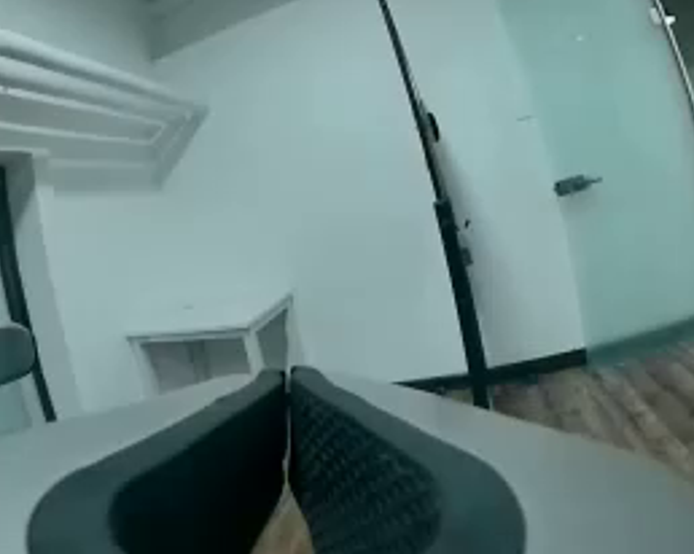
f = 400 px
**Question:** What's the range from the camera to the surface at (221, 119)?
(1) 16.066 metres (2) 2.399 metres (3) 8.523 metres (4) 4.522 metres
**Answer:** 2

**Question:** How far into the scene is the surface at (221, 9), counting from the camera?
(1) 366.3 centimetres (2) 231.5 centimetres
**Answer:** 2

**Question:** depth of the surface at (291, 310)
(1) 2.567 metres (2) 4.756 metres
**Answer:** 1

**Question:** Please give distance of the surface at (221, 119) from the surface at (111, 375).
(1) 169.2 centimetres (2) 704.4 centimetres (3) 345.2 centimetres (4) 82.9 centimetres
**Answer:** 1

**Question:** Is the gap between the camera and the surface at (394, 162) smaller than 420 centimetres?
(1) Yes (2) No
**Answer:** 1

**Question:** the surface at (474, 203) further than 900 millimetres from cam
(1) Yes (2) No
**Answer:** 1

